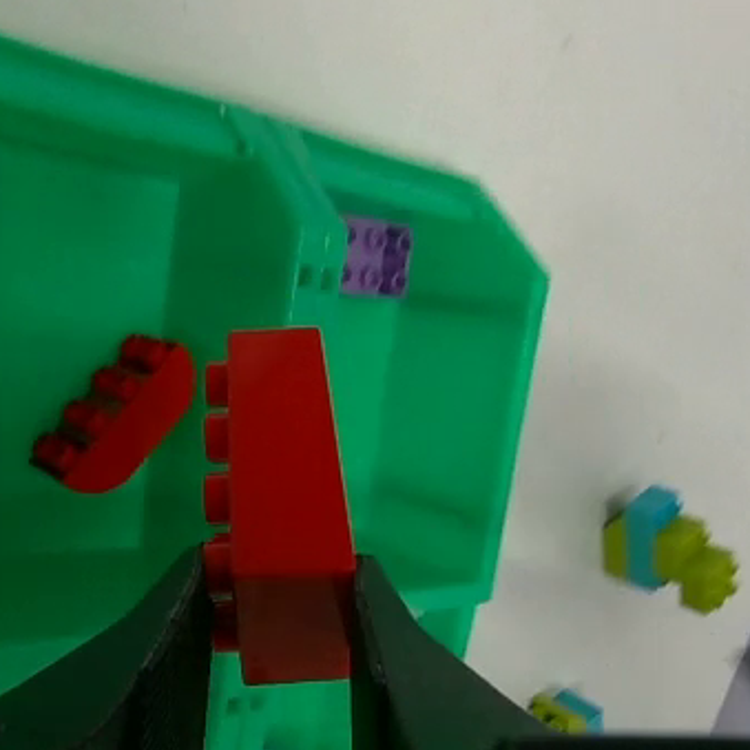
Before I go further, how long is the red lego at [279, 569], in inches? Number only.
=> 2.6
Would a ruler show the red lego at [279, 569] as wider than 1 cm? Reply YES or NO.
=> YES
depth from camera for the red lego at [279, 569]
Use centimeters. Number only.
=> 13.6
